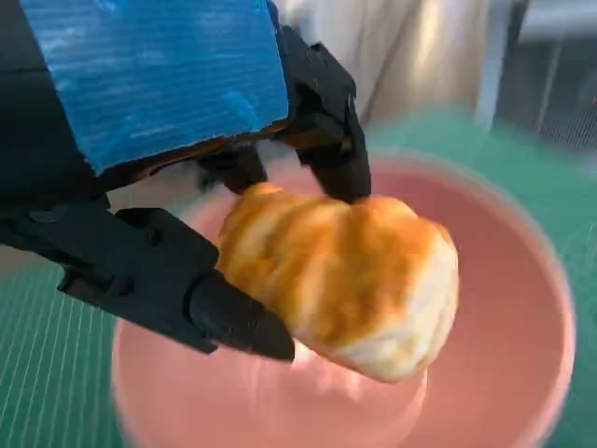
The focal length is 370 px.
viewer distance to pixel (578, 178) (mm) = 317
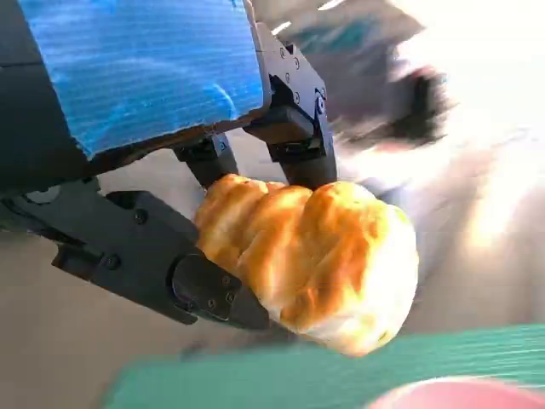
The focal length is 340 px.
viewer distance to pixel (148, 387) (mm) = 391
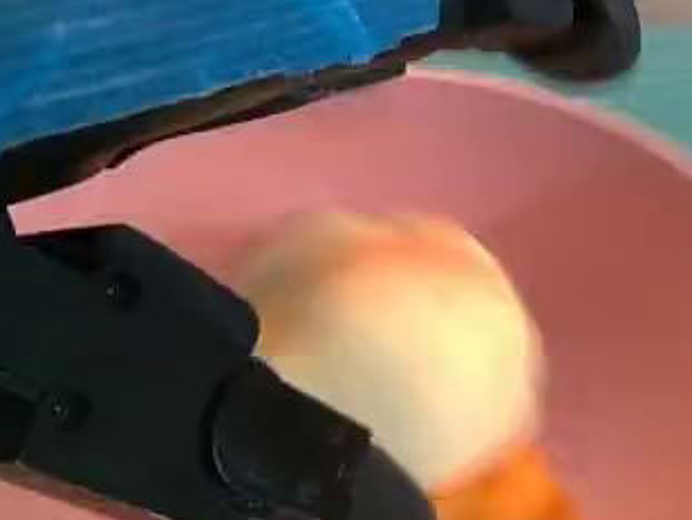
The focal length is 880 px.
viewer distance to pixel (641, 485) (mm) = 230
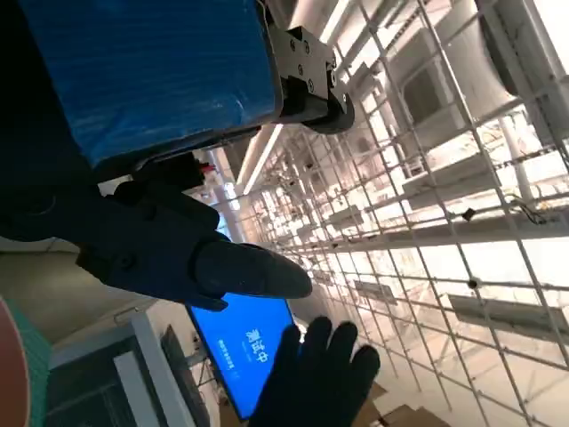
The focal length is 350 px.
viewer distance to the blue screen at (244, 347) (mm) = 1230
